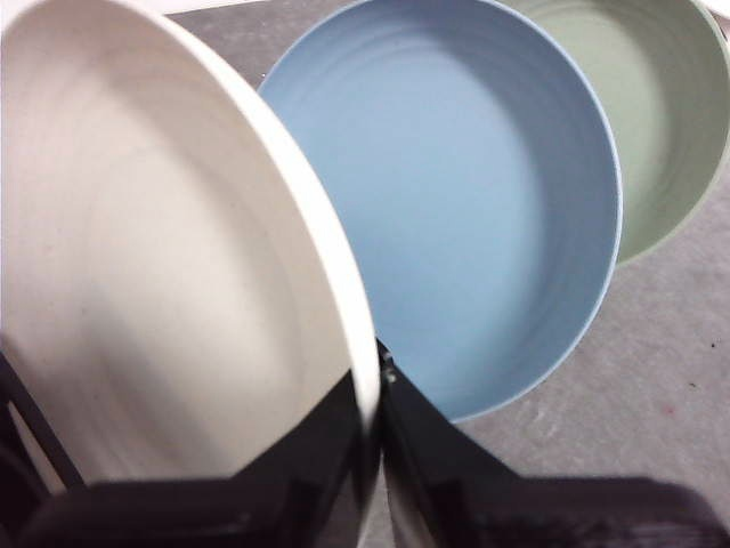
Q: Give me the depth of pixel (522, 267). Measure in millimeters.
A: 233 mm.
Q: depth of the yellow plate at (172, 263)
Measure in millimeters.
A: 167 mm from the camera.
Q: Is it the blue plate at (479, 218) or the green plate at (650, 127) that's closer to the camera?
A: The blue plate, it seems.
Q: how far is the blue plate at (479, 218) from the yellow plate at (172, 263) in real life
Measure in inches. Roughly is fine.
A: ~5 in
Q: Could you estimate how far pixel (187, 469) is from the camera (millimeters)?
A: That's 184 mm.
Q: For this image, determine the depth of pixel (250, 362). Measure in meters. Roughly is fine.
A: 0.16 m or so.
